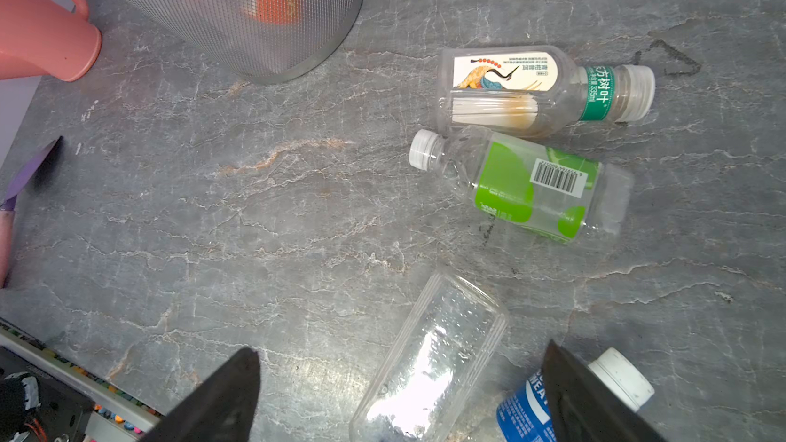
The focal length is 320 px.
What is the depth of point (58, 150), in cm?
47.3
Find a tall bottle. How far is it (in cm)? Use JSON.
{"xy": [554, 192], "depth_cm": 21.8}
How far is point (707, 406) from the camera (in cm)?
21.5
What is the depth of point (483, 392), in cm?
25.2
